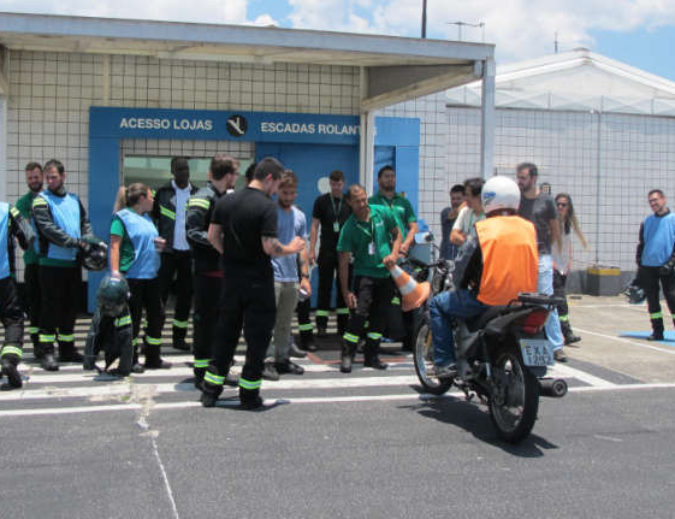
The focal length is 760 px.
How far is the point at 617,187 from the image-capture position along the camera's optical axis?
1454cm

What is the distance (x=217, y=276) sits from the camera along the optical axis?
641 cm

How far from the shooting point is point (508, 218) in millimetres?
5318

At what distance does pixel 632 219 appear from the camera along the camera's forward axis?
14.6 m

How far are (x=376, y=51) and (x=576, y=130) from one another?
6945 mm

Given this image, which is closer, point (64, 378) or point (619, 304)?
point (64, 378)

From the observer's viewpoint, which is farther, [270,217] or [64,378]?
[64,378]

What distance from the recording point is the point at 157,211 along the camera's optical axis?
25.8 feet

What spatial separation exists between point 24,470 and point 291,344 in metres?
3.80

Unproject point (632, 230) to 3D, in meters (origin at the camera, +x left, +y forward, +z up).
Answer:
(-5.54, 14.61, 0.56)

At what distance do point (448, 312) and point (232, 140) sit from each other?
5999mm

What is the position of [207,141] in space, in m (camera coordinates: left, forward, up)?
(1.88, 10.81, 1.71)

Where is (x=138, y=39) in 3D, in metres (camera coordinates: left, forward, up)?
(2.09, 7.78, 2.32)

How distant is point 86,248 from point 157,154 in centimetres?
420

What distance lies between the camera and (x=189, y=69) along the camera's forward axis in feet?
35.1

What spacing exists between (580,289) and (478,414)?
8993 mm

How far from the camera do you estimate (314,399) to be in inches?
247

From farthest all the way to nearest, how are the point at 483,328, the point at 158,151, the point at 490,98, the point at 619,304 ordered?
the point at 619,304 > the point at 158,151 > the point at 490,98 > the point at 483,328

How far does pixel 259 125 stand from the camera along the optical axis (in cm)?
1086

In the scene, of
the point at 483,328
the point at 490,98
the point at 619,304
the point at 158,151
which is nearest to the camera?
the point at 483,328

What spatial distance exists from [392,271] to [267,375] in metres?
1.51

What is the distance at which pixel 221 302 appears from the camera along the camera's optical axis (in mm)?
5789

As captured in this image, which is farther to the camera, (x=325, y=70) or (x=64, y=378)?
(x=325, y=70)
